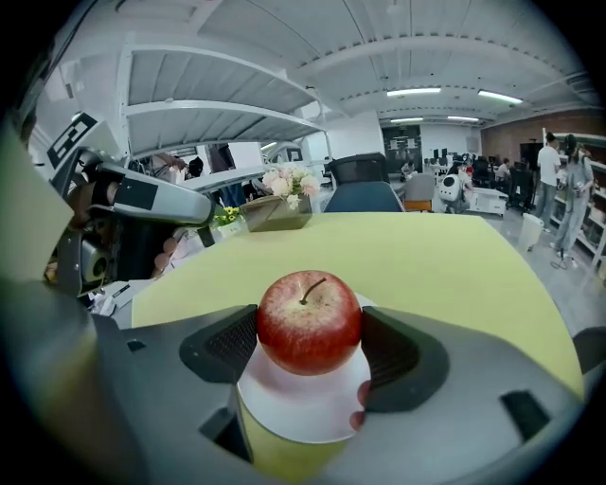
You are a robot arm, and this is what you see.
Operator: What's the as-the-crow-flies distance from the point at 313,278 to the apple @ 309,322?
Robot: 3.1 centimeters
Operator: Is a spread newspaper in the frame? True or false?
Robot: false
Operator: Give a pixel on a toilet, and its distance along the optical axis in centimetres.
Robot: I'd need a view that shows the toilet, and this one doesn't.
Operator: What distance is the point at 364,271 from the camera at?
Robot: 21.0 centimeters
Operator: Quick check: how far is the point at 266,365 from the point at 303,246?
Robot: 23.8 centimeters
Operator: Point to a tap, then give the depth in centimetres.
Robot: I can't find the tap in this picture.
